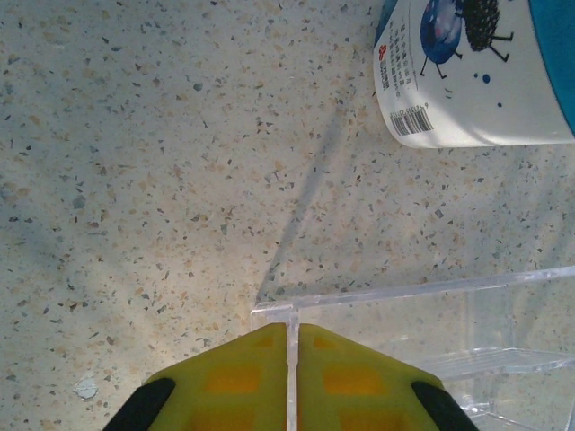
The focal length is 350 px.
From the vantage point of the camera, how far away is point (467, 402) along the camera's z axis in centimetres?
17.8

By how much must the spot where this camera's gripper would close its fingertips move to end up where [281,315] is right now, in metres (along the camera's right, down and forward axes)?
(-0.004, 0.009, 0.056)

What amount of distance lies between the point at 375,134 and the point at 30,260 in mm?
146

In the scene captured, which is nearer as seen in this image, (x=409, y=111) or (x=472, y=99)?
(x=472, y=99)

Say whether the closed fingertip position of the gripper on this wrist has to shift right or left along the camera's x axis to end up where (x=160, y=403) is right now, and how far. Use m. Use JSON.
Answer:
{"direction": "left", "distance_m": 0.022}

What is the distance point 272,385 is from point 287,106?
0.113 metres

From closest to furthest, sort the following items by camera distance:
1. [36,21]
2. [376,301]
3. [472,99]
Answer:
[472,99]
[36,21]
[376,301]

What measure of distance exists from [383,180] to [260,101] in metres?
0.064

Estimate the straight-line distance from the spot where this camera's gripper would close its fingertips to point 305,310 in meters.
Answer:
0.059

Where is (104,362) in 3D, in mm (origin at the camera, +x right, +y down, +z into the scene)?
(-71, 57, 134)

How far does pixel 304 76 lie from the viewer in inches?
5.77

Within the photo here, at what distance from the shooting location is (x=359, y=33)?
15.1 centimetres

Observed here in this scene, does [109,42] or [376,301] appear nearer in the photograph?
[109,42]

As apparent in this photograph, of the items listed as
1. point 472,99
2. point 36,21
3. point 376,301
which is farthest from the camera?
point 376,301

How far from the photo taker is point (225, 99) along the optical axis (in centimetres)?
14.0

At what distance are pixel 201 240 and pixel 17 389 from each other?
0.281ft

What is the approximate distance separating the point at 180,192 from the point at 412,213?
10.3 centimetres

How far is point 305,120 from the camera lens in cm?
14.7

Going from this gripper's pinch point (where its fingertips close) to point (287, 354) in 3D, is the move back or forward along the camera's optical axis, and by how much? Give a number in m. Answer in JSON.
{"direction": "back", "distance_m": 0.019}

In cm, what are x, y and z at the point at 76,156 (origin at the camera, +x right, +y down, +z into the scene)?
(-7.8, -2.2, 12.8)

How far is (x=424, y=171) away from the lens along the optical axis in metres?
0.162

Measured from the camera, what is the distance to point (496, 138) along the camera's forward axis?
0.339 ft

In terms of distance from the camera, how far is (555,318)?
0.188 metres

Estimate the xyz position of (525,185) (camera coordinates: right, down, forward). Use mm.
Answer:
(121, -15, 176)

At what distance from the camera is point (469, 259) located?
0.558 feet

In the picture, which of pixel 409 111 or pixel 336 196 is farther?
pixel 336 196

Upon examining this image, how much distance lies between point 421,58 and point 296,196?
6.8 centimetres
